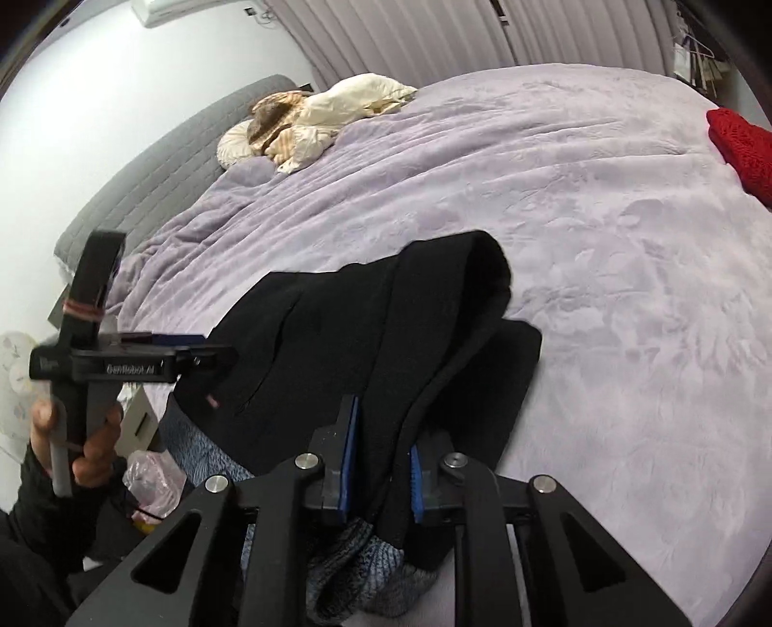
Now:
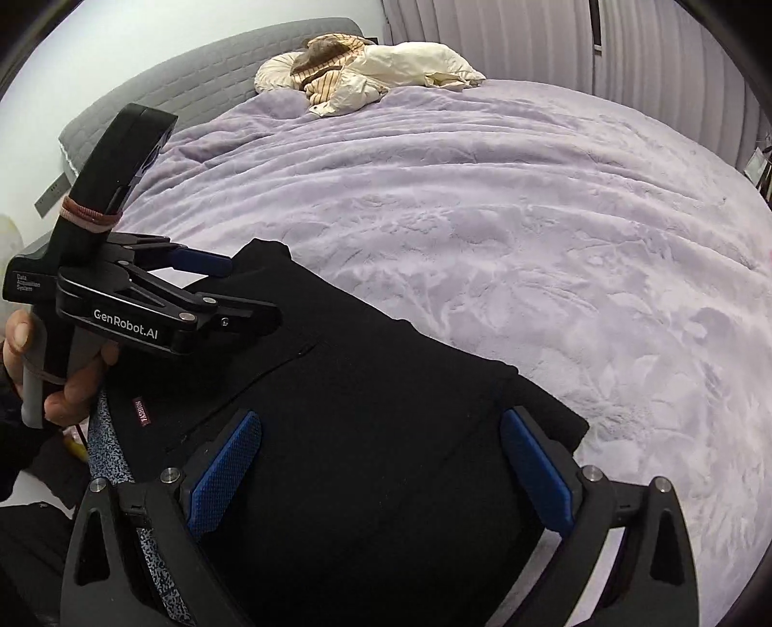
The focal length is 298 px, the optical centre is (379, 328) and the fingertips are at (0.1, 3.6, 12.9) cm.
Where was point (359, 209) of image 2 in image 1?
[349, 236]
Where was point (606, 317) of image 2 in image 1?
[545, 239]
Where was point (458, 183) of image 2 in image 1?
[416, 191]
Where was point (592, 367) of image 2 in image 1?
[541, 270]
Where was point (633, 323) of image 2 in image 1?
[569, 235]
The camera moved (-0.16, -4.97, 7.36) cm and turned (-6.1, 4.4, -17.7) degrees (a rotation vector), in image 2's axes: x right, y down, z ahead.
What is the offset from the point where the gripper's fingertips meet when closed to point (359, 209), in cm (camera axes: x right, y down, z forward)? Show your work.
Same point in image 1: (349, 236)
Lens distortion: too large to triangulate
Estimated depth: about 28.6 cm
Right of the camera: about -2.1 cm
Down from the camera: about -12.2 cm
Offset = (right, down, depth) - fingertips = (-2.1, -12.2, 28.6) - (0.1, 3.6, 12.9) = (-2.2, -15.8, 15.7) cm
Would closing now pinch that exact spot? no
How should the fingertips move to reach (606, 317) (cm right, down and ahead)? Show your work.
Same point in image 1: (545, 239)
Lens distortion: too large to triangulate
Estimated depth: about 15.5 cm
Right of the camera: about 15.1 cm
Down from the camera: about -0.7 cm
Offset = (right, down, depth) - fingertips = (15.1, -0.7, 15.5) - (0.1, 3.6, 12.9) = (15.0, -4.3, 2.6) cm
Would closing now pinch that exact spot? no
